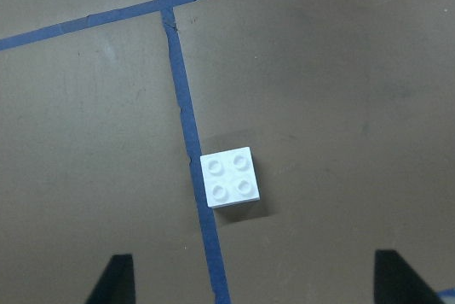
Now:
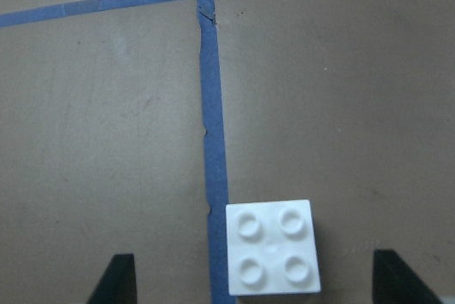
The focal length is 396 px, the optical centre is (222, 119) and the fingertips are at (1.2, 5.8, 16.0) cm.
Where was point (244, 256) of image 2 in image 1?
[214, 184]
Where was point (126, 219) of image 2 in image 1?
[137, 173]
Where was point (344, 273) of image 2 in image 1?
[275, 186]
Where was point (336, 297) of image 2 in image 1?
[271, 199]
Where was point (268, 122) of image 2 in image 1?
[221, 98]
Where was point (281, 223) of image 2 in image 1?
[234, 162]
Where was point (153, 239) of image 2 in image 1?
[157, 183]
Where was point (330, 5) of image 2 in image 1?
[255, 9]
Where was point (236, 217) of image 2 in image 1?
[207, 162]
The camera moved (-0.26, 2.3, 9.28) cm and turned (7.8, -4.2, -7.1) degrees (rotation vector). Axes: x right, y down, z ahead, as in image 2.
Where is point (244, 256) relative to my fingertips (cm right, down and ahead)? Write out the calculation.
In image 1: (214, 184)
Lens distortion: small
Corrected for the turn = (214, 184) rotated by (-7.8, 4.2, 7.1) degrees = (232, 241)
Shift in y = 241 - 256 = -15 px
Pixels from centre = 241 - 119 = 122 px
Depth = (focal length * move down - pixels from centre * move ahead) / shift = (396 * 2.3 - 122 * 9.28) / (-15) = (910.8 - 1132.16) / (-15) = -221.36 / (-15) = 14.8 cm
Right of the camera = (x - centre x) * depth / focal length = (244 - 222) * 14.8 / 396 = 0.8 cm
Down from the camera = (y - centre y) * depth / focal length = (256 - 119) * 14.8 / 396 = 5.1 cm
From the fingertips = (right, down, depth) - fingertips = (0.8, 5.1, 14.8) - (1.2, 5.8, 16.0) = (-0.4, -0.7, -1.2) cm
Would the fingertips close on that exact spot? yes
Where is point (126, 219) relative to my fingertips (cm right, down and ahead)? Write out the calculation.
In image 1: (137, 173)
Lens distortion: small
Corrected for the turn = (137, 173) rotated by (-7.8, 4.2, 7.1) degrees = (156, 219)
Shift in x = 156 - 126 = 30 px
Pixels from centre = 156 - 222 = -66 px
Depth = (focal length * move right - pixels from centre * move ahead) / shift = (396 * (-0.26) - (-66) * 9.28) / 30 = (-102.96 - (-612.48)) / 30 = 509.52 / 30 = 17.0 cm
Right of the camera = (x - centre x) * depth / focal length = (126 - 222) * 17.0 / 396 = -4.1 cm
Down from the camera = (y - centre y) * depth / focal length = (219 - 119) * 17.0 / 396 = 4.3 cm
From the fingertips = (right, down, depth) - fingertips = (-4.1, 4.3, 17.0) - (1.2, 5.8, 16.0) = (-5.3, -1.5, 1.0) cm
Would the fingertips close on that exact spot? no
